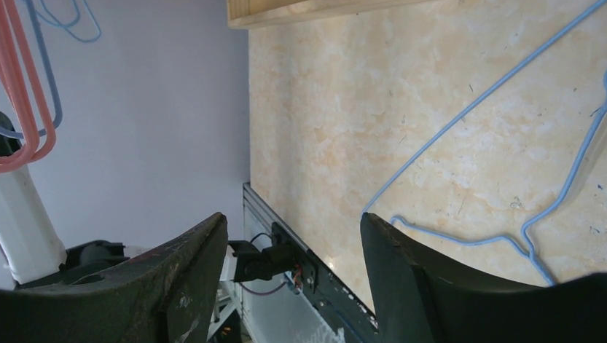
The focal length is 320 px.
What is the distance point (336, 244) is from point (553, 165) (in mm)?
364

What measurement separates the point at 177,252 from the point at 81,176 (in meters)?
0.788

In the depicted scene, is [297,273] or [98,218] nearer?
[297,273]

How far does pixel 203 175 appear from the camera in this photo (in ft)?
2.854

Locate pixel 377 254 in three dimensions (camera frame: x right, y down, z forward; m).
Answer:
(0.028, 0.031, 0.118)

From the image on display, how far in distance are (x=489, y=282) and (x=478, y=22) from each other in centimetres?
30.1

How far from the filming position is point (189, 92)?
30.42 inches

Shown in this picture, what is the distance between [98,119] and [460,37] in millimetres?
726

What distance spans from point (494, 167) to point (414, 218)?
0.398 ft

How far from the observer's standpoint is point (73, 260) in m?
0.486

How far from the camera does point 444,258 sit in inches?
3.58

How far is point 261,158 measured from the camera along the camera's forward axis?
2.621 feet

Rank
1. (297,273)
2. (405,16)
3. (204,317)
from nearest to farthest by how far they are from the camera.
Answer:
1. (204,317)
2. (405,16)
3. (297,273)

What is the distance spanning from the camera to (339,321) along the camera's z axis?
57.7cm

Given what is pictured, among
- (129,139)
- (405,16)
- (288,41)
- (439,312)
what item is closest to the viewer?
(439,312)

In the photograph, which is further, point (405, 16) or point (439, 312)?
point (405, 16)

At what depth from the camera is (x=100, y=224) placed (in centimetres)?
77.9

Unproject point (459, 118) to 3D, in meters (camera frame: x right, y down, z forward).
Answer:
(0.160, -0.055, 0.323)

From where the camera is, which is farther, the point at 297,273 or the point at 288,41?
the point at 297,273

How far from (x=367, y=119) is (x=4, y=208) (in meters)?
0.495

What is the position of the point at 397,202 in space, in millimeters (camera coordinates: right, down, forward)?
(124, 42, 417)

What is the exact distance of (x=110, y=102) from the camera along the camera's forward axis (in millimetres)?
698

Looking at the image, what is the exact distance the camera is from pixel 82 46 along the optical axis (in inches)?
25.15
